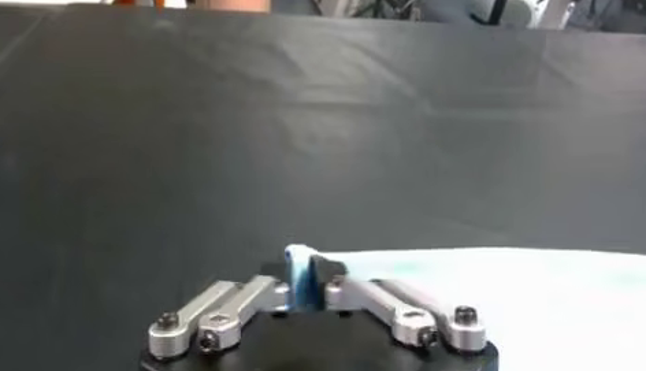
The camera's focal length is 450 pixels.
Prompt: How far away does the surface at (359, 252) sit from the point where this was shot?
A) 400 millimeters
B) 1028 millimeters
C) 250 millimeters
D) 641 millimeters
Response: C) 250 millimeters

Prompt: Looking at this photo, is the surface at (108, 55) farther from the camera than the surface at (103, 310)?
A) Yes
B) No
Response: A) Yes

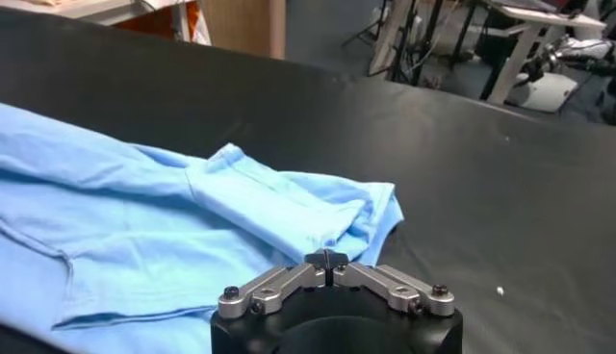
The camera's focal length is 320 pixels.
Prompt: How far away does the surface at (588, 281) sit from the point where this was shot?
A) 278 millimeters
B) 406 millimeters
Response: A) 278 millimeters

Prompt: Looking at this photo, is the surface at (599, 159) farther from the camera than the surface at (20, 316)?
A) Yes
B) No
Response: A) Yes

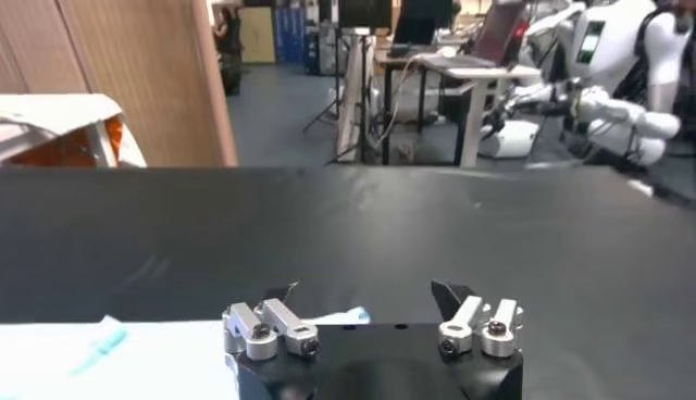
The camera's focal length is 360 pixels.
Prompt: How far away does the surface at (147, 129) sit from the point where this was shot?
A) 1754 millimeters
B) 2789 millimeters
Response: A) 1754 millimeters

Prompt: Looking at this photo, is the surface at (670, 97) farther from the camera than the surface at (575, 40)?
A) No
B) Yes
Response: A) No

